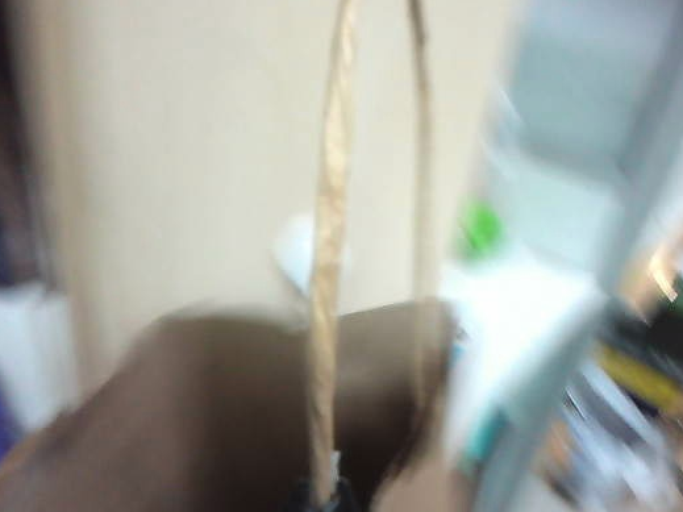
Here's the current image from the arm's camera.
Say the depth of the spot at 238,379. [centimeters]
22.9 centimeters
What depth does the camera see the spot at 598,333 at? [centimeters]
84.8 centimeters
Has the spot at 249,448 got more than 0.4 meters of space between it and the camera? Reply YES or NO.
NO
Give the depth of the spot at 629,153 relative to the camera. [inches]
29.1 inches
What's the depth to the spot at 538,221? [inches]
32.9 inches
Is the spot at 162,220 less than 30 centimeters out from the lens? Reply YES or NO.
YES
